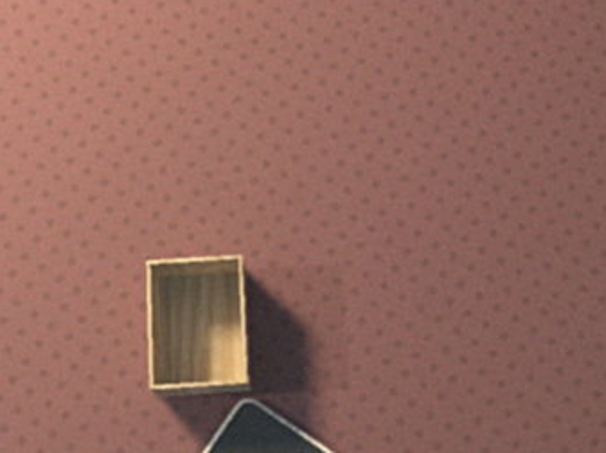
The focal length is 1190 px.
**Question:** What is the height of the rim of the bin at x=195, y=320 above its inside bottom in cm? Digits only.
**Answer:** 4

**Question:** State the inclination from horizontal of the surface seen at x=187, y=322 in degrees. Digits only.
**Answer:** 0

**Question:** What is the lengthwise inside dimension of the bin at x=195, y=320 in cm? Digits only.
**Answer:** 8

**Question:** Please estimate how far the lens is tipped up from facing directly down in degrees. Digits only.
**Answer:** 15

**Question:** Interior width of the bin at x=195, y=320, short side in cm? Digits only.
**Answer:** 6

